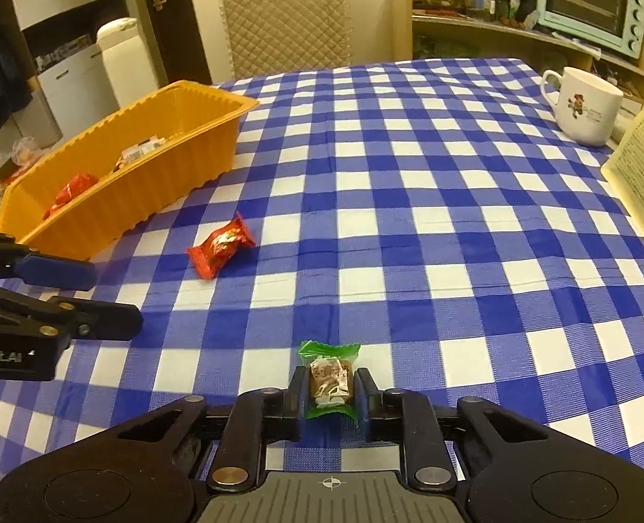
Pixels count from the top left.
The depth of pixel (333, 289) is 21 cm.
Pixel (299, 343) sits 19 cm from the camera.
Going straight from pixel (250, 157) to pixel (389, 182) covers 15 cm.
